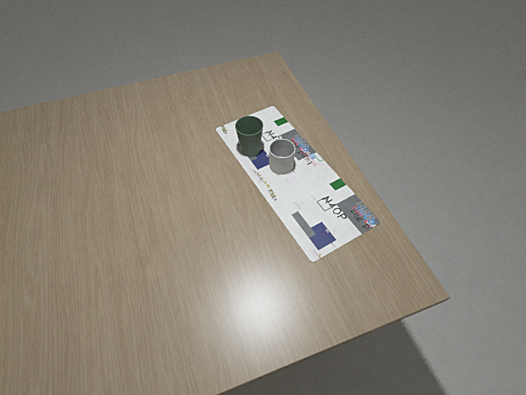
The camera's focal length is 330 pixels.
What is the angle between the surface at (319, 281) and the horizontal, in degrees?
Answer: 0 deg
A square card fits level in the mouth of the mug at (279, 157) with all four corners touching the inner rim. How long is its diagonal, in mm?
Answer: 77 mm
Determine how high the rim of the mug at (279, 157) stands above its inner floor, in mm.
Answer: 80 mm
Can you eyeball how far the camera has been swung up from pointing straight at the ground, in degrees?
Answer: 35 deg
